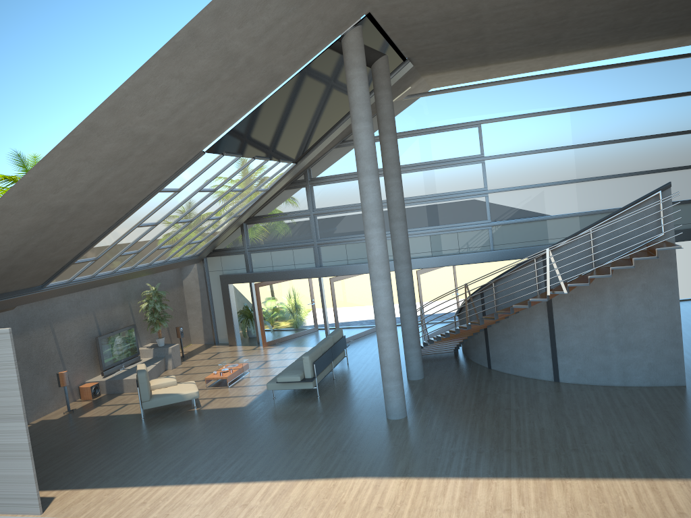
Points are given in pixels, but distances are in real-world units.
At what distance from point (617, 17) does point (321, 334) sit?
38.8 feet

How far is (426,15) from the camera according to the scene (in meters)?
10.8

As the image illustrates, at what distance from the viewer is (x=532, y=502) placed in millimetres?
7360

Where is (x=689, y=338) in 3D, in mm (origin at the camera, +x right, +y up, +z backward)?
(7841, -1805, -13621)

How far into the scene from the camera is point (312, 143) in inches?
595

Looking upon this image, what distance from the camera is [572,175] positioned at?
15790 millimetres

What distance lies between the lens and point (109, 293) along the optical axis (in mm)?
16302

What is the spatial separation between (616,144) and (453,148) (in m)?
4.18

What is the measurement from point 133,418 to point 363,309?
25.0 feet

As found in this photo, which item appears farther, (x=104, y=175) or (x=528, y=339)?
(x=528, y=339)

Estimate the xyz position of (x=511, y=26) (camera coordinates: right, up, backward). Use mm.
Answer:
(3382, 4727, -12167)

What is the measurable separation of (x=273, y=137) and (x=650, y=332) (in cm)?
830

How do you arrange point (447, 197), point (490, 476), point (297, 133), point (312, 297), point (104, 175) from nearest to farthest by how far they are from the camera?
point (490, 476), point (104, 175), point (297, 133), point (447, 197), point (312, 297)

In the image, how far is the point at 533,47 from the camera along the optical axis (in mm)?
14224

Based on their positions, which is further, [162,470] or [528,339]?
[528,339]

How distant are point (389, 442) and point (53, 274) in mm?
7647

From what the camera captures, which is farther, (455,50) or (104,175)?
(455,50)

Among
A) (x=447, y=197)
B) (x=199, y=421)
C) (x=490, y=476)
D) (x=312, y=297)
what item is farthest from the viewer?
(x=312, y=297)

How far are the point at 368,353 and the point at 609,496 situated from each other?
354 inches

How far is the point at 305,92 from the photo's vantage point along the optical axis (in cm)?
1154

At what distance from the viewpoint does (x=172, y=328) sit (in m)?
19.0

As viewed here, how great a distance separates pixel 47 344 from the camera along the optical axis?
1401cm

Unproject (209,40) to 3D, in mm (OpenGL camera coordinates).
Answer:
(-1774, 2857, -7807)
